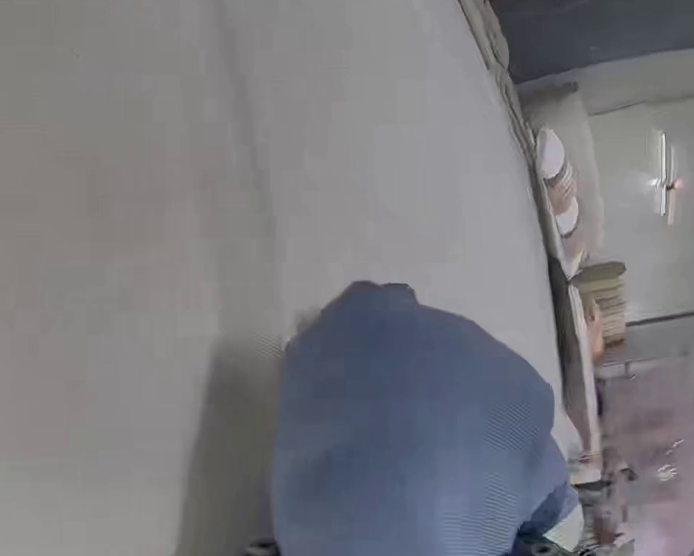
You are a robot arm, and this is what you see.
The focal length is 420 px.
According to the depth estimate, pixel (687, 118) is 2.49 metres from the camera.
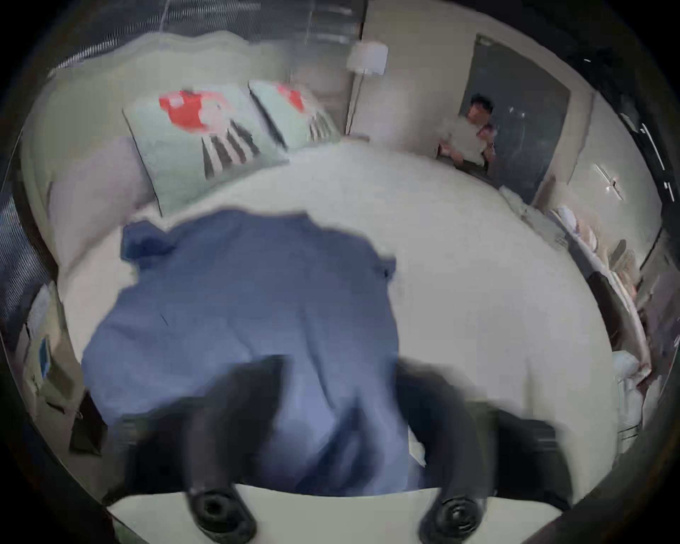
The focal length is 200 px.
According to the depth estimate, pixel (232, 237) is 0.29 metres from the camera.
